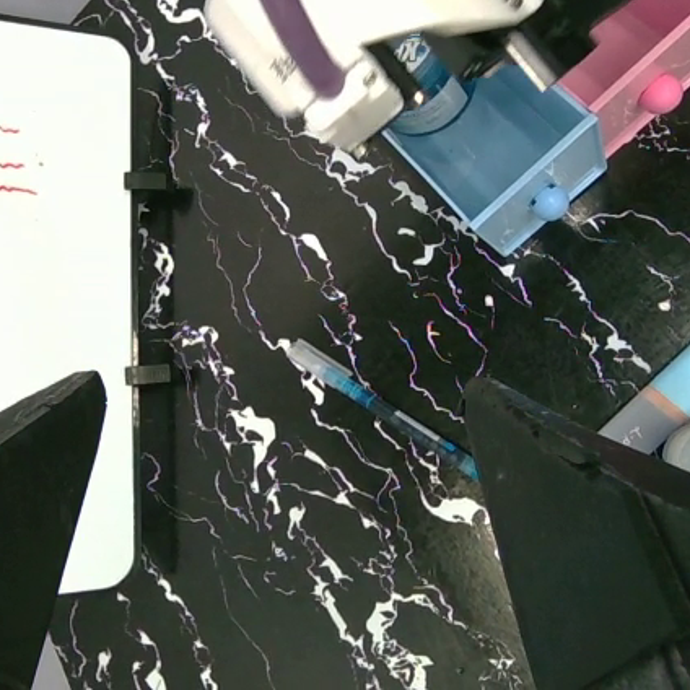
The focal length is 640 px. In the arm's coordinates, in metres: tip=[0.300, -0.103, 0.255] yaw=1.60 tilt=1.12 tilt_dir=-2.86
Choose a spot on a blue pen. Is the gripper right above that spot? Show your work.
Blue pen: at (379, 412)
Spot straight below the gripper: (478, 413)
Gap right in the image ≈ -0.057 m
Gap up in the image ≈ 0.001 m
Image right, in the arm's axes = (cos(yaw), sin(yaw)) = (cos(1.60), sin(1.60)) = (-0.029, 1.000)
Image up, in the arm's axes = (-sin(yaw), cos(yaw)) = (-1.000, -0.029)
Move = gap right · image right + gap up · image up = -0.057 · (-0.029, 1.000) + 0.001 · (-1.000, -0.029) = (0.001, -0.057) m
New position = tip + move = (0.300, -0.103) + (0.001, -0.057) = (0.301, -0.160) m
Distance to move = √(0.001² + (-0.057)²) = 0.057 m
Lined up (within 0.02 m)? 0.057 ≥ 0.02, so no
